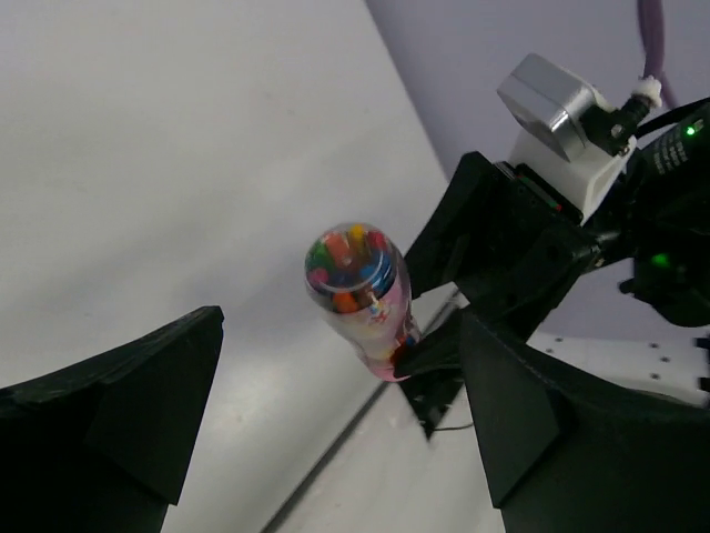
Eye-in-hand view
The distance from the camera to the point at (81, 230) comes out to 38.3 cm.
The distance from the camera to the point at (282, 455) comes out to 48.3 cm.
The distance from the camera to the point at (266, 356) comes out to 49.1 cm.
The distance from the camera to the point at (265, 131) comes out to 54.4 cm.
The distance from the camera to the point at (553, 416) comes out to 7.7 cm.
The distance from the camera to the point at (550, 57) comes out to 63.4 cm.
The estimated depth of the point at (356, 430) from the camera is 56.0 cm.
